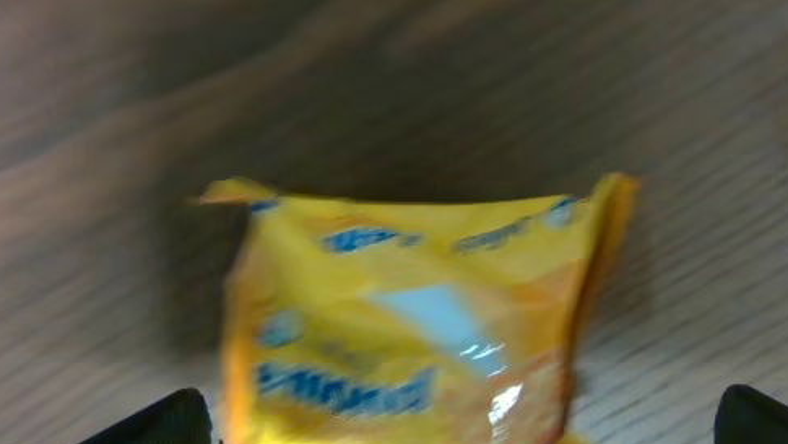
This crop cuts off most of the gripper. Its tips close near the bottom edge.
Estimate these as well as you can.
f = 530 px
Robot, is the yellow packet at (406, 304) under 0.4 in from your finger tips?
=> No.
